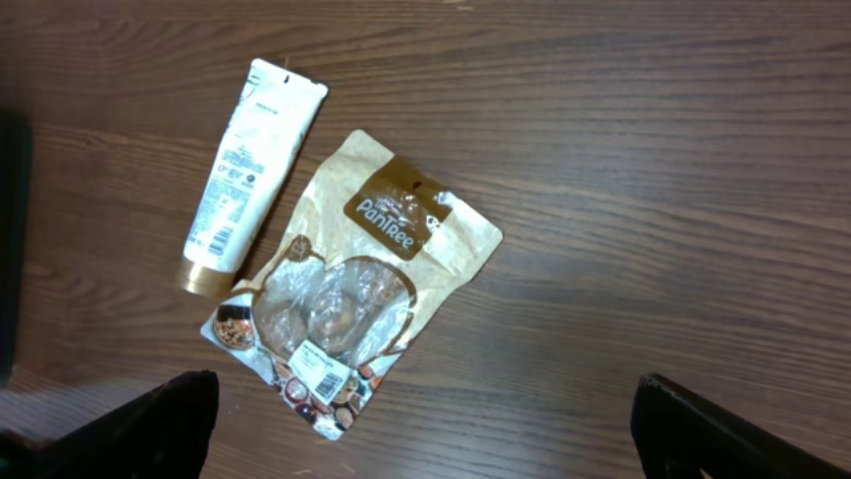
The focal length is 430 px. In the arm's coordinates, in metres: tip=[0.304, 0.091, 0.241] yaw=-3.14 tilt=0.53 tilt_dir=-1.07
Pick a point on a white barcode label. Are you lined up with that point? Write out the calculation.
White barcode label: pixel (323, 373)
Going straight down, the gripper lands at: (510, 292)
Gap right in the image: about -0.154 m
Gap up in the image: about -0.072 m
Image right, in the arm's axes = (cos(yaw), sin(yaw)) = (cos(-3.14), sin(-3.14)) = (-1.000, -0.002)
Image up, in the arm's axes = (-sin(yaw), cos(yaw)) = (0.002, -1.000)
Move = gap right * image right + gap up * image up = -0.154 * (-1.000, -0.002) + (-0.072) * (0.002, -1.000) = (0.154, 0.072) m
Target = tip + move = (0.304, 0.091) + (0.154, 0.072) = (0.458, 0.163) m
Length of the move = sqrt(0.154^2 + 0.072^2) = 0.170 m
Lined up (within 0.02 m)? 0.170 >= 0.02, so no
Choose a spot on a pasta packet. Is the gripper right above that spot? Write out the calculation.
Pasta packet: pixel (386, 244)
Going straight down, the gripper lands at: (510, 292)
Gap right in the image: about -0.096 m
Gap up in the image: about 0.038 m
Image right, in the arm's axes = (cos(yaw), sin(yaw)) = (cos(-3.14), sin(-3.14)) = (-1.000, -0.002)
Image up, in the arm's axes = (-sin(yaw), cos(yaw)) = (0.002, -1.000)
Move = gap right * image right + gap up * image up = -0.096 * (-1.000, -0.002) + 0.038 * (0.002, -1.000) = (0.096, -0.038) m
Target = tip + move = (0.304, 0.091) + (0.096, -0.038) = (0.400, 0.053) m
Length of the move = sqrt(0.096^2 + (-0.038)^2) = 0.103 m
Lined up (within 0.02 m)? 0.103 >= 0.02, so no
